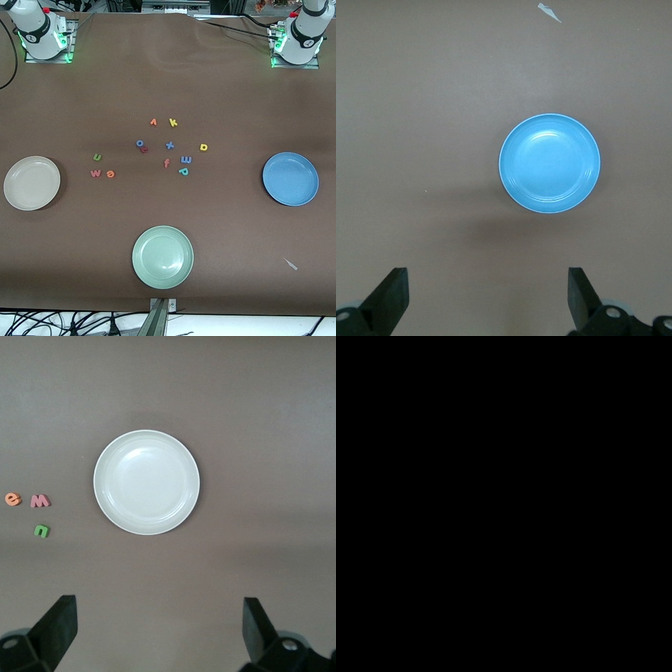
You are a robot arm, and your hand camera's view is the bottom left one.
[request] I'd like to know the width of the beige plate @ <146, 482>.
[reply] 200mm
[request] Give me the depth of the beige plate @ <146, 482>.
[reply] 550mm
